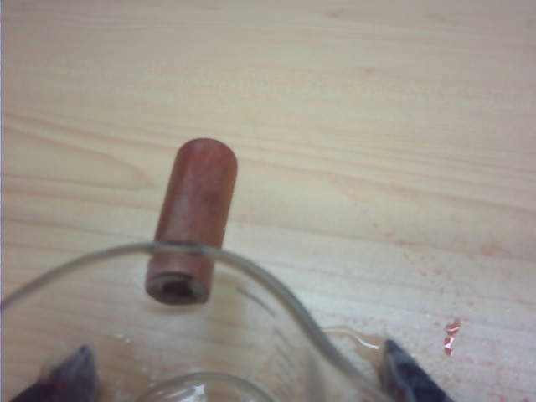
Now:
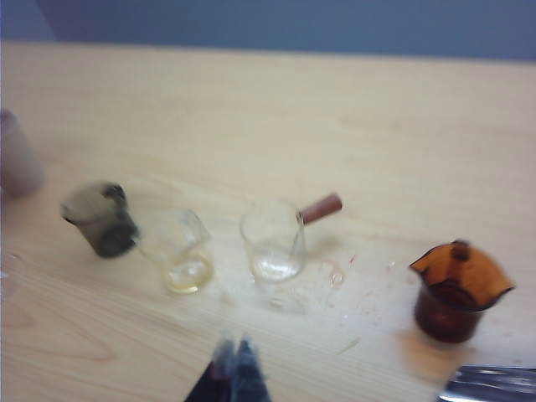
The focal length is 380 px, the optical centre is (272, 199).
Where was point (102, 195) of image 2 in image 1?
out of view
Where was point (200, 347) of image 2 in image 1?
out of view
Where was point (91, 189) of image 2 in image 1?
out of view
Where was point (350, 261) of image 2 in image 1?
[445, 344]
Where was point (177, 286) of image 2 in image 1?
out of view
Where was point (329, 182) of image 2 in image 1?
[328, 114]
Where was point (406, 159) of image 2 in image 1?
[491, 64]
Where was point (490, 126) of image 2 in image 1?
out of view
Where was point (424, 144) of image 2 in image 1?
[514, 39]
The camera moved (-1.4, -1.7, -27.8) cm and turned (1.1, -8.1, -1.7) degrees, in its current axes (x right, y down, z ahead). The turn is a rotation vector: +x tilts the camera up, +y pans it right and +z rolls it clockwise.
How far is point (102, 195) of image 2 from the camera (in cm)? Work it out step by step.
Match in image 1: out of view, so can't triangulate
Estimated depth ≈ 42.3 cm
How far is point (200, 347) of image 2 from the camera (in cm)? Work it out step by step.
Match in image 1: out of view, so can't triangulate
Estimated depth ≈ 33.8 cm
